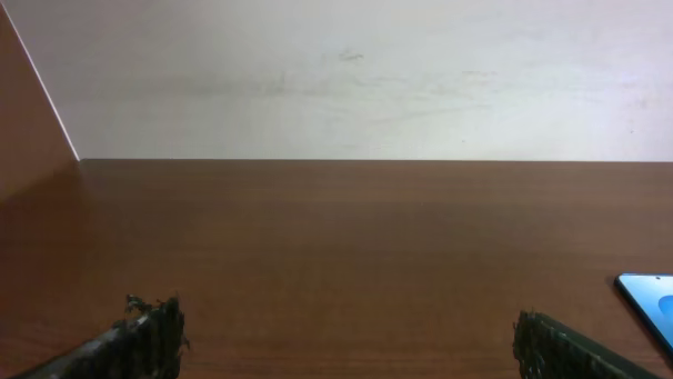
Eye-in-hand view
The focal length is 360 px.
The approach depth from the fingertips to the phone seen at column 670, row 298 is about 18.2 centimeters.
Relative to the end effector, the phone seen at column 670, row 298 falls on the right.
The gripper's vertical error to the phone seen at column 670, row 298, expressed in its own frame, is 15.0 centimeters down.
